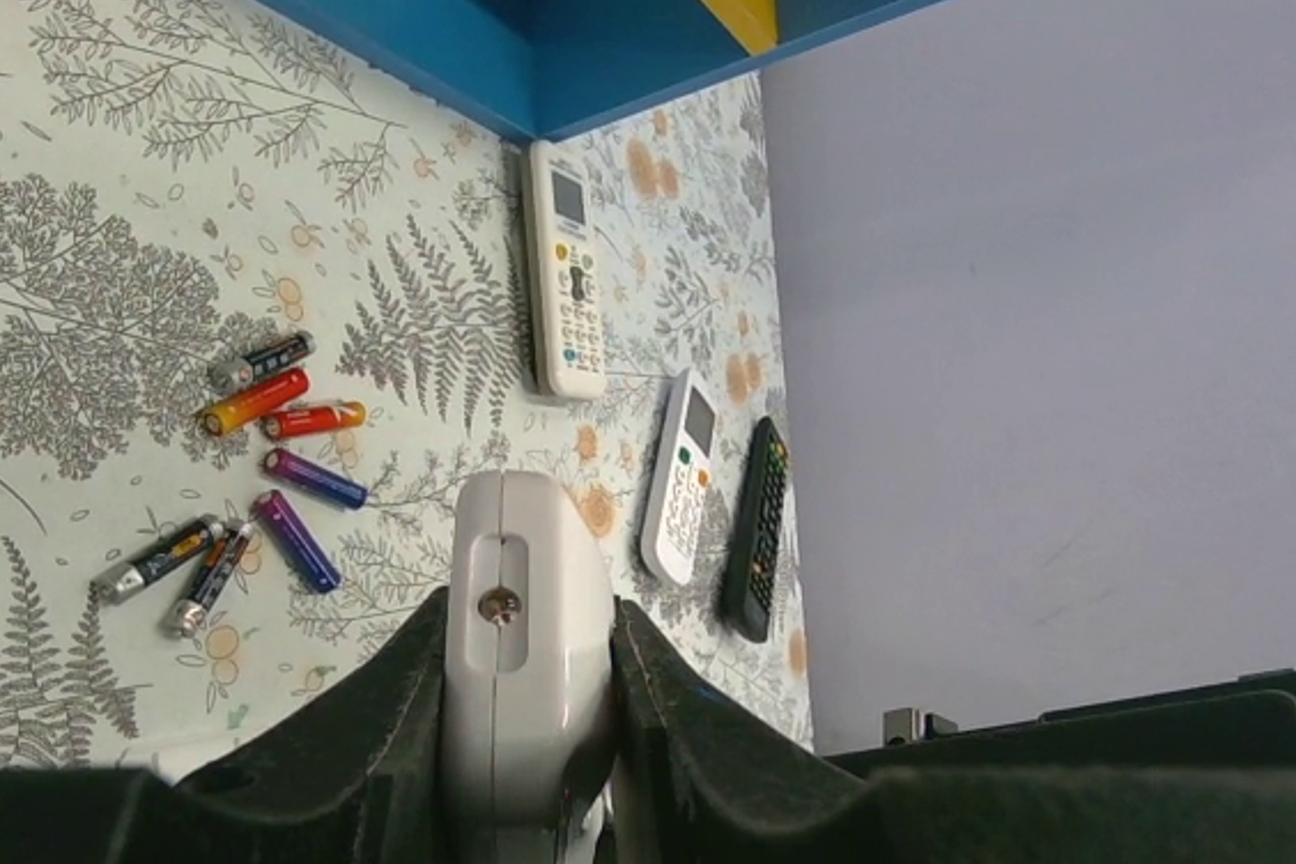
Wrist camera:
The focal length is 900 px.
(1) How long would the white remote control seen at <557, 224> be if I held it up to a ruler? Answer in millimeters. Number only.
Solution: 132
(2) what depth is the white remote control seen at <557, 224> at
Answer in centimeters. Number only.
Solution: 45.7
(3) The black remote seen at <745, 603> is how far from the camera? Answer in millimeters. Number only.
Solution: 620
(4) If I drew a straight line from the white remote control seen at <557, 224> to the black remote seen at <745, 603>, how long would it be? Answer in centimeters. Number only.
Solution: 29.6
